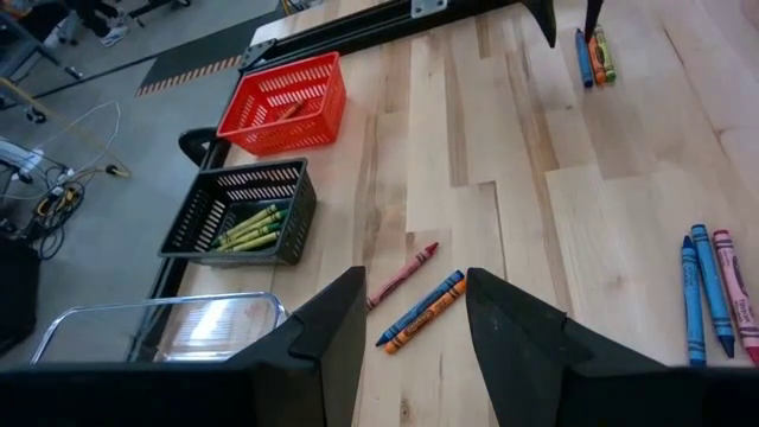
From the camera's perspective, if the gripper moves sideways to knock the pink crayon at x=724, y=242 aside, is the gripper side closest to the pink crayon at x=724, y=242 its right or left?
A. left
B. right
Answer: B.
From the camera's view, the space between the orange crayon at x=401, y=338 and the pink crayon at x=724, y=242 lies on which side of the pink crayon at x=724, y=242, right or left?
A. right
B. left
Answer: B.
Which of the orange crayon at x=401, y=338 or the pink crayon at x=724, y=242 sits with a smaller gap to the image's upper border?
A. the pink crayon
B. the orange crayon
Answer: A.
